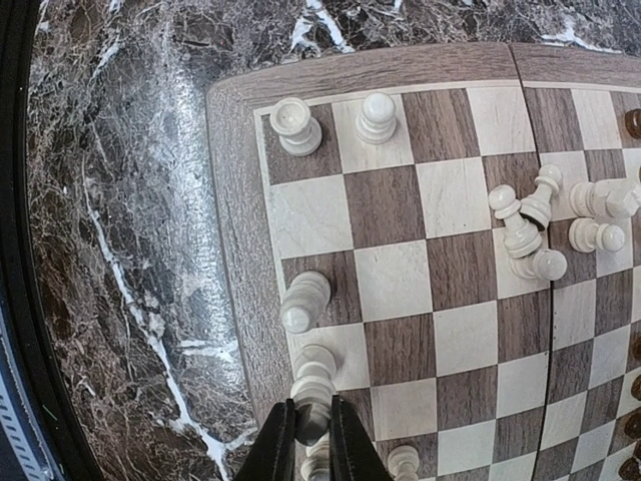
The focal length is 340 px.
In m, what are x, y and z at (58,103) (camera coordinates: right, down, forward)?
(-0.169, -0.092, 0.174)

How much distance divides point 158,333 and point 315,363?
0.100 m

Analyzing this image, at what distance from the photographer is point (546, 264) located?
0.344 ft

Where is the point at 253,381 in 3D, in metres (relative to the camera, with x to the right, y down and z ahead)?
(-0.026, 0.063, 0.146)

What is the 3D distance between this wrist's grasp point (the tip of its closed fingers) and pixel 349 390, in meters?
0.052

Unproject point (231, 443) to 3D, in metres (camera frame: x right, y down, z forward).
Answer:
(-0.047, 0.119, 0.175)

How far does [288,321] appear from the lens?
99mm

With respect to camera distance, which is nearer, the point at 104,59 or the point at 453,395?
the point at 453,395

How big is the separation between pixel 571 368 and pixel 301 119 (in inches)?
6.65

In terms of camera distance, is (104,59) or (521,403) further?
(104,59)

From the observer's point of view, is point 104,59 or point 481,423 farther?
point 104,59

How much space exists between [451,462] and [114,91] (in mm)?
277

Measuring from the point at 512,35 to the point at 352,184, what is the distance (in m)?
0.134

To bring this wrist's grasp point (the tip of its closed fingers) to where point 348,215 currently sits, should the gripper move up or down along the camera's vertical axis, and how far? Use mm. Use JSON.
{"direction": "up", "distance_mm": 62}

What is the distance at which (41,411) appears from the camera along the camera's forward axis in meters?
0.192

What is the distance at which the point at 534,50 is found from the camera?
12.2 centimetres

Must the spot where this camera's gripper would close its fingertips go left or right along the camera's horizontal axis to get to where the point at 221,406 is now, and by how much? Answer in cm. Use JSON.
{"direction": "left", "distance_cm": 5.1}

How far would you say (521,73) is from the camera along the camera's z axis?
124 mm

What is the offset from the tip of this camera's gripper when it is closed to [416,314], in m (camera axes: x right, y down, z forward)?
(0.043, -0.022, 0.042)

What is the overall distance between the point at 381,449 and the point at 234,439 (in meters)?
0.087

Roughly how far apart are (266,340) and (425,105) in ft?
0.394

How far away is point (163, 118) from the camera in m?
0.167

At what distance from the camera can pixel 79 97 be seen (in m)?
0.172

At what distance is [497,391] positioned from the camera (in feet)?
0.438

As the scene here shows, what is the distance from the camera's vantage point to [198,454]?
178 millimetres
